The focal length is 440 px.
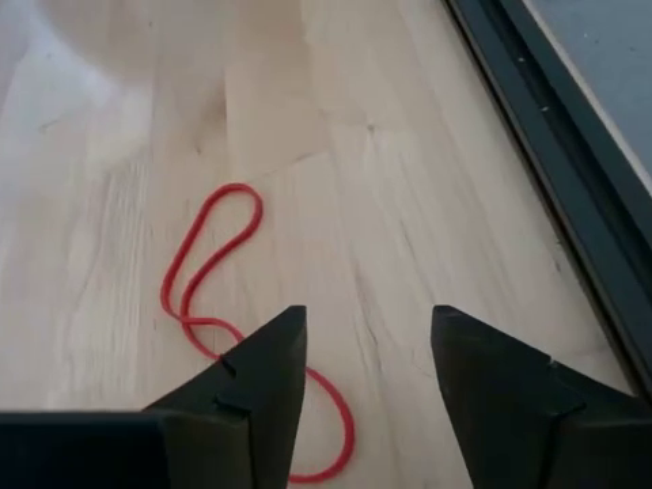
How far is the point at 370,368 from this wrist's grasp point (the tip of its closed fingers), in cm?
4.4

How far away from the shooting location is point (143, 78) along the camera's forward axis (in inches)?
11.35

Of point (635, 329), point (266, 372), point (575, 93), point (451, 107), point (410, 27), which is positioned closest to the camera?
point (266, 372)

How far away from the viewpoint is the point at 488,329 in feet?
0.295

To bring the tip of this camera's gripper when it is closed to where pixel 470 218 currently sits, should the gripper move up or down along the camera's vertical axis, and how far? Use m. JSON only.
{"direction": "up", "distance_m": 0.029}

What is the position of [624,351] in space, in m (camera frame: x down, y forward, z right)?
(0.030, 0.122, 0.083)

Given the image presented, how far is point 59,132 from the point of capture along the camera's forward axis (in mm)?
293

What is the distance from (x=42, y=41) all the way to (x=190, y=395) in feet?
1.423

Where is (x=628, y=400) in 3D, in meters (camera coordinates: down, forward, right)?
(0.022, 0.062, 0.043)

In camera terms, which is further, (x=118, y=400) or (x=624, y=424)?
(x=118, y=400)

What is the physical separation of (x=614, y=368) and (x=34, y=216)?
29.2cm

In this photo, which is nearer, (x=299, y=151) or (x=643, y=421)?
(x=643, y=421)

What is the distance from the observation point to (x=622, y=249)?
0.126 metres

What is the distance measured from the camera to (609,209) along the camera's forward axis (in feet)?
0.437

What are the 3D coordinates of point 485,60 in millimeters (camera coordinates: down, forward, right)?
(-74, 176, 64)

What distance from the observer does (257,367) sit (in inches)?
2.82

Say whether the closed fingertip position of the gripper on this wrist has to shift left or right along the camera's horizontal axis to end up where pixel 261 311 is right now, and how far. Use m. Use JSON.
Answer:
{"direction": "left", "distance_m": 0.036}

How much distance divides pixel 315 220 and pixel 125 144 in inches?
5.72

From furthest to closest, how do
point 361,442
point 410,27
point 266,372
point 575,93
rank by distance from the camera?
point 410,27 → point 575,93 → point 361,442 → point 266,372

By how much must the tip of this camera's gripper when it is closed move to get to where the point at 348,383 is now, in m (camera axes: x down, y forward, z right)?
(0.028, 0.038, -0.003)

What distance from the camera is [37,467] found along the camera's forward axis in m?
0.036

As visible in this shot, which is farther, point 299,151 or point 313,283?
point 299,151

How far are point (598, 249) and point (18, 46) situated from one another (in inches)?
18.78

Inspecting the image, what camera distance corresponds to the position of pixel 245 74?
25.0cm

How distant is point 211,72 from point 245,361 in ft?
0.763

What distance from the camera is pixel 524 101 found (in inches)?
6.27

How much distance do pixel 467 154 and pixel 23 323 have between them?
0.225 meters
